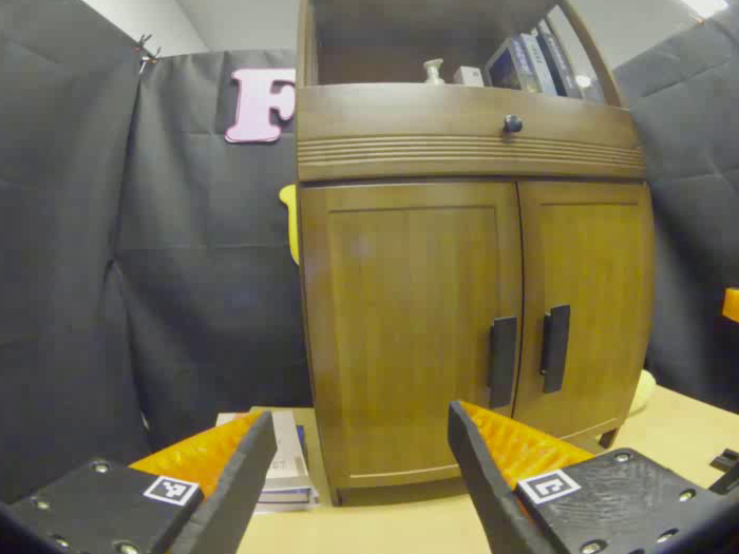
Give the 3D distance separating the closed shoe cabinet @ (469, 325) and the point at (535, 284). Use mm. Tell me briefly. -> Straight line: 87 mm.
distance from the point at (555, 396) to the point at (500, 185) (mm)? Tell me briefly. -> 278 mm or so.
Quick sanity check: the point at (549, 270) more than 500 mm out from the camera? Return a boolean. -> False
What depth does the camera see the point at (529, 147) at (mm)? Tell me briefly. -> I'd estimate 312 mm.
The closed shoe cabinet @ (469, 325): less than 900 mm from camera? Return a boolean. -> True
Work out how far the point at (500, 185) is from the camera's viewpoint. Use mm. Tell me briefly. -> Approximately 324 mm.
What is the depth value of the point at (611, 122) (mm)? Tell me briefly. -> 281 mm.
